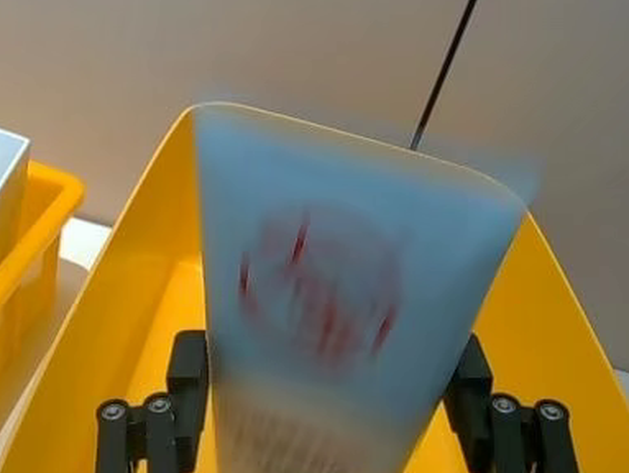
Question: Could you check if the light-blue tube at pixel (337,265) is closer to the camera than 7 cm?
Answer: No.

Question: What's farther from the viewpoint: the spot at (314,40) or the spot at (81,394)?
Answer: The spot at (314,40) is the more distant one.

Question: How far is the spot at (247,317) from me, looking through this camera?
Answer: The depth is 15.4 cm.

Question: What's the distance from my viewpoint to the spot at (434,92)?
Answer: Its depth is about 38.1 cm.

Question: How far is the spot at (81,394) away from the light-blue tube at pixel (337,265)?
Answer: Straight line: 12.8 cm.

